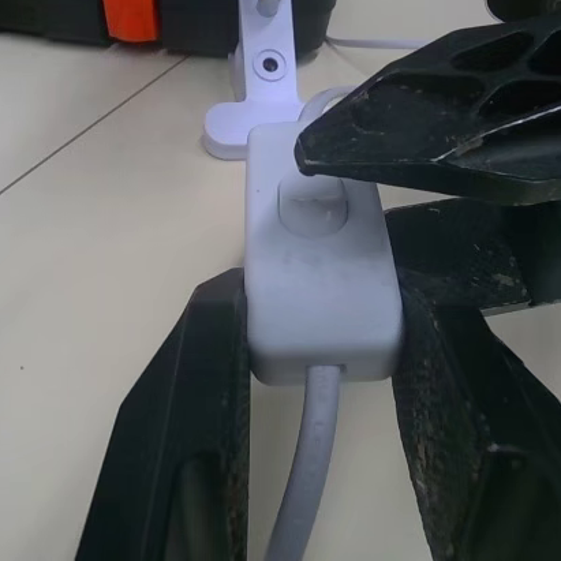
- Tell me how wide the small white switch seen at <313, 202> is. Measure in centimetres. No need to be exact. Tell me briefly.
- To fit around the small white switch seen at <313, 202>, the fingers should spread 1 centimeter.
